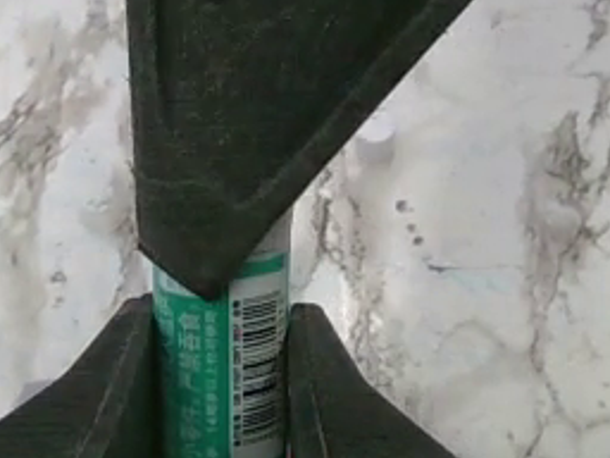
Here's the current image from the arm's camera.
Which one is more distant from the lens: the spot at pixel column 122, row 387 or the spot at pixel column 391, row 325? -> Farther: the spot at pixel column 391, row 325
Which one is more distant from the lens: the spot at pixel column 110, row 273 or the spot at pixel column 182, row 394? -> Farther: the spot at pixel column 110, row 273
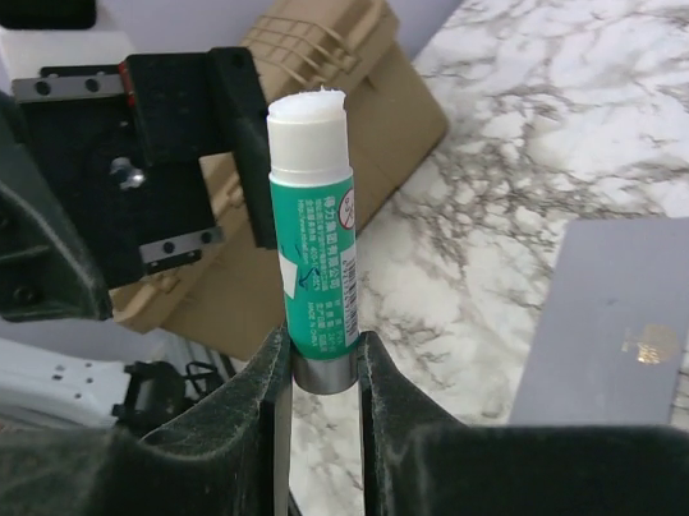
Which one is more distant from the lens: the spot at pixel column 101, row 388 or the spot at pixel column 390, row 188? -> Farther: the spot at pixel column 390, row 188
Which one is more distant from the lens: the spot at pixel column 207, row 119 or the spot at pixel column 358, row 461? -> Farther: the spot at pixel column 358, row 461
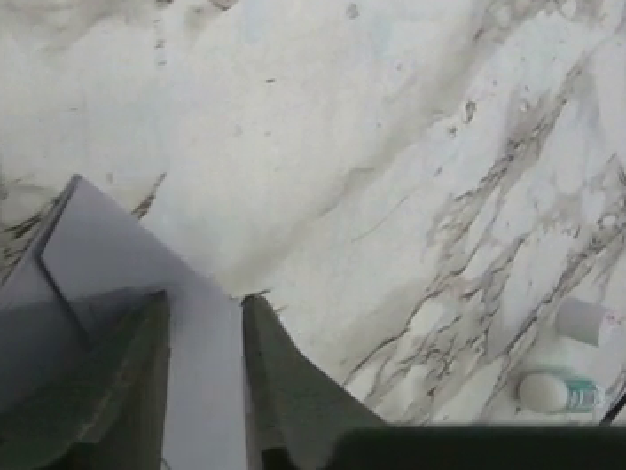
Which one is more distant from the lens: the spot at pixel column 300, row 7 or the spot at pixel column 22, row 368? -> Farther: the spot at pixel column 300, row 7
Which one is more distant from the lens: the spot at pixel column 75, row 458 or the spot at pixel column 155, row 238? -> Farther: the spot at pixel column 155, row 238
